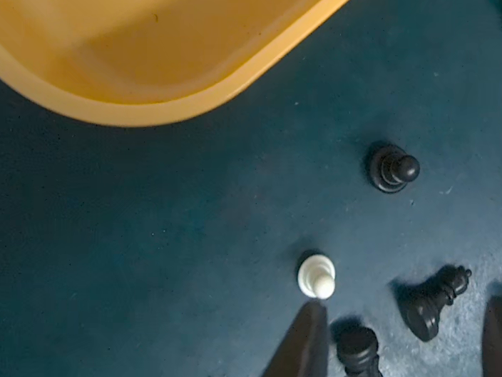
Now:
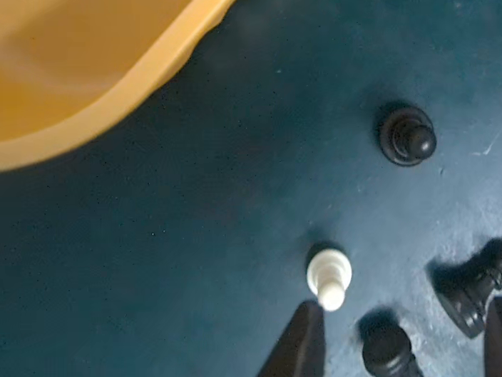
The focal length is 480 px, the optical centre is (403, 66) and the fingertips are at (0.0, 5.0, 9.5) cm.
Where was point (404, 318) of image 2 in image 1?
[371, 324]
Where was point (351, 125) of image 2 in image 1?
[347, 155]
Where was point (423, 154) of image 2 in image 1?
[408, 179]
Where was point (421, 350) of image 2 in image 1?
[382, 354]
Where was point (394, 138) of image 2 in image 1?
[383, 167]
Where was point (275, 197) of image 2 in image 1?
[280, 206]
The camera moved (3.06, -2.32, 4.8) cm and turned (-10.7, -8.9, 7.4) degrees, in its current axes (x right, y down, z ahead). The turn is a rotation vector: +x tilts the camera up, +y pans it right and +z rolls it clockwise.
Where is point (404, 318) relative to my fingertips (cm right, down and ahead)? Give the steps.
Match in image 1: (371, 324)
Lens distortion: small
Corrected for the turn = (371, 324) rotated by (10.7, 8.9, -7.4) degrees = (471, 216)
Disparity in y = 216 - 318 = -102 px
Pixels from centre = 216 - 66 = 150 px
Depth = (focal length * move down - pixels from centre * move ahead) / disparity = (480 * (-2.32) - 150 * 4.8) / (-102) = (-1113.6 - 720) / (-102) = -1833.6 / (-102) = 18.0 cm
Right of the camera ~ 0.1 cm
Down from the camera ~ 8.8 cm
Offset = (right, down, depth) - fingertips = (0.1, 8.8, 18.0) - (0.0, 5.0, 9.5) = (0.1, 3.8, 8.5) cm
Between the fingers? no
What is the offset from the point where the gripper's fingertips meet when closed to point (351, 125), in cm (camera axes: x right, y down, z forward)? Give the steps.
Match in image 1: (347, 155)
Lens distortion: small
Corrected for the turn = (347, 155) rotated by (10.7, 8.9, -7.4) degrees = (428, 66)
Disparity in x = 428 - 351 = 77 px
Pixels from centre = 428 - 403 = 25 px
Depth = (focal length * move right - pixels from centre * move ahead) / disparity = (480 * 3.06 - 25 * 4.8) / 77 = (1468.8 - 120) / 77 = 1348.8 / 77 = 17.5 cm
Right of the camera ~ -1.9 cm
Down from the camera ~ 2.0 cm
Offset = (right, down, depth) - fingertips = (-1.9, 2.0, 17.5) - (0.0, 5.0, 9.5) = (-1.9, -3.0, 8.0) cm
Between the fingers? no
